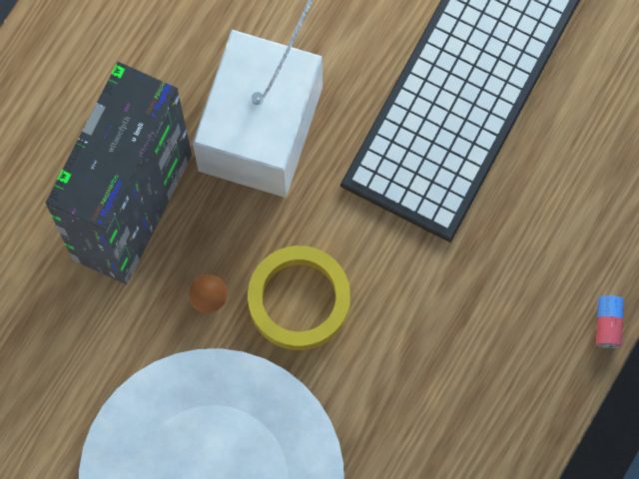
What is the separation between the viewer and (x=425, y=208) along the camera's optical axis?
2.360 m

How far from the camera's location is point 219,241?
237.0 centimetres

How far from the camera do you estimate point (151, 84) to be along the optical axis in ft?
7.119

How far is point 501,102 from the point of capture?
2.387 metres

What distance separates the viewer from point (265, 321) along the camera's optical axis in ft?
7.626

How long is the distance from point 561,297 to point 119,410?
1.536 ft

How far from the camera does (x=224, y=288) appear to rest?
232.7 centimetres

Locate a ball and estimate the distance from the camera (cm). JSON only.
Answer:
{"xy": [208, 293], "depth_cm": 231.6}

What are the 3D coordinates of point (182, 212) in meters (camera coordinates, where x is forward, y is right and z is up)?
(2.378, -0.143, 0.029)

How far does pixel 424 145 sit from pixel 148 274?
0.317m

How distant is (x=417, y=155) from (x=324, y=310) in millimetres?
190

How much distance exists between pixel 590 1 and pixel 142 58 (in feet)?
1.577

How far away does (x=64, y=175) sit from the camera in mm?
2149

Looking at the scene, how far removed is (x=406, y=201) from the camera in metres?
2.362

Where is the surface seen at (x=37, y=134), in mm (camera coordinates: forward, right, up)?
(2400, -296, 111)
